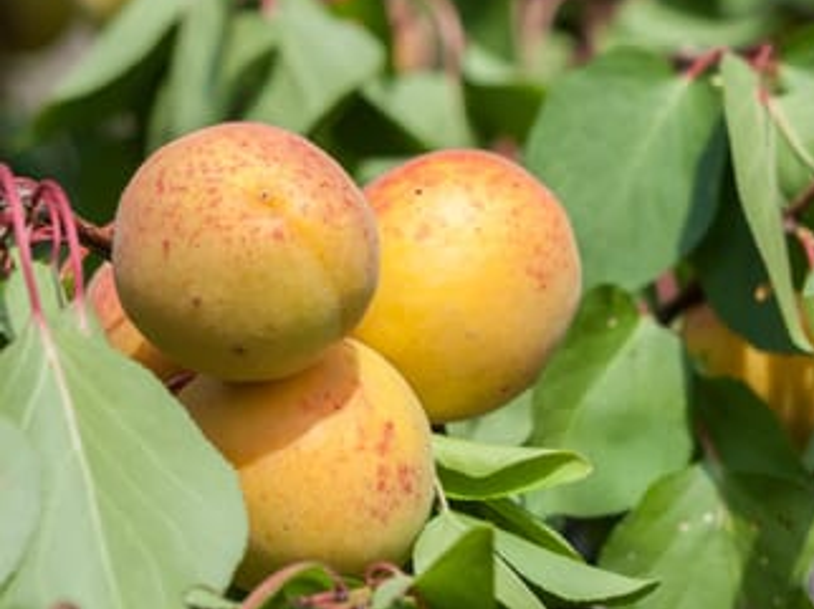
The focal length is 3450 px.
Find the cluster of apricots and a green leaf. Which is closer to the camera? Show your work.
Cluster of apricots: at (332, 319), depth: about 56.1 cm
Green leaf: at (759, 185), depth: about 65.8 cm
Comparison: 56.1 < 65.8
Closer to the camera: cluster of apricots
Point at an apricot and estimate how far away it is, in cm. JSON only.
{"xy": [468, 279], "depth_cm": 59.5}
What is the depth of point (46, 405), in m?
0.550
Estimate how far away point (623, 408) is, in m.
0.675
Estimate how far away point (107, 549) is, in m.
0.534
